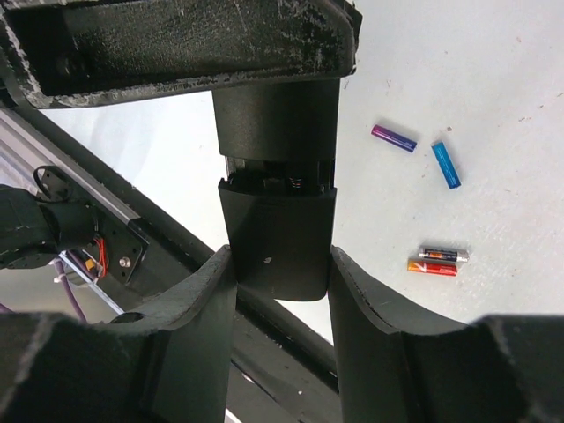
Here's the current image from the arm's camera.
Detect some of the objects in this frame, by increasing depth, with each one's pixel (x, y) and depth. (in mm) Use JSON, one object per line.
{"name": "blue battery", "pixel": [439, 149], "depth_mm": 308}
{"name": "purple battery", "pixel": [402, 142], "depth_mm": 318}
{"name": "orange battery", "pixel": [413, 265], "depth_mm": 329}

